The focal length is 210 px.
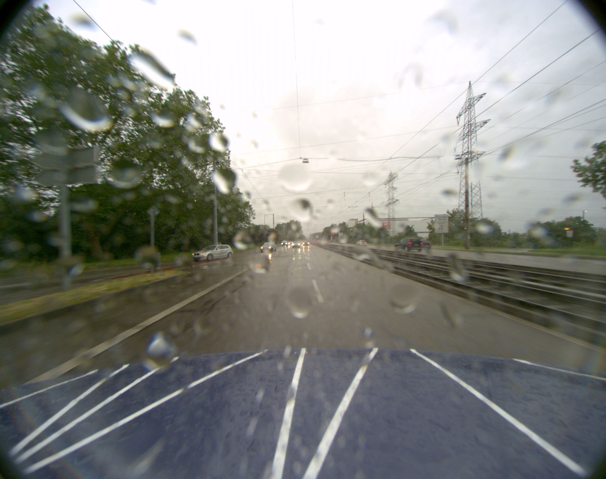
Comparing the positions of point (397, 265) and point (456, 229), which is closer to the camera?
point (397, 265)

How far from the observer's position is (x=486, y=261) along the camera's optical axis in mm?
14427

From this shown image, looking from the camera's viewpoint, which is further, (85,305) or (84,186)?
(84,186)

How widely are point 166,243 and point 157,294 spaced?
25861 millimetres

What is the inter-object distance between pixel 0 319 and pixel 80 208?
20.9 metres

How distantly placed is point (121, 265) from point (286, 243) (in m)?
45.6

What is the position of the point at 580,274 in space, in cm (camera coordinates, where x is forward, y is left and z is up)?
(895, -1162, -138)

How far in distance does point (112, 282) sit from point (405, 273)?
13.4 metres

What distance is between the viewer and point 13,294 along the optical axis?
7.95 m

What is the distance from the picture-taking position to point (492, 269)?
10.6 metres

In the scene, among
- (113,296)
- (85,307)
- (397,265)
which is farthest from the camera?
(397,265)

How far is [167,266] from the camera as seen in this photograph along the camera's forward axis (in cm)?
1596

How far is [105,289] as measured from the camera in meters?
7.29

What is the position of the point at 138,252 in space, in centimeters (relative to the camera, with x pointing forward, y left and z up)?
(2449, 1912, -128)

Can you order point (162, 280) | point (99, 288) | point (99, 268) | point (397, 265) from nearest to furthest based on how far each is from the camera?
point (99, 288), point (162, 280), point (397, 265), point (99, 268)

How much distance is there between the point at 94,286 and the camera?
28.5 feet

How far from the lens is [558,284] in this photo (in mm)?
7661

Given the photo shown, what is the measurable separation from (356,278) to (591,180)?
2578 centimetres

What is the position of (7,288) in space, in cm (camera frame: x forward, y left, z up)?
(916, 1278, -200)

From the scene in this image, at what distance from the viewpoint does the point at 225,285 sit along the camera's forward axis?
8340 mm

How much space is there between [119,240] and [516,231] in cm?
5961

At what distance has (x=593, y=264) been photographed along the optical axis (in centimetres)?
1256

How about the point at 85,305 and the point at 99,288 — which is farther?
the point at 99,288
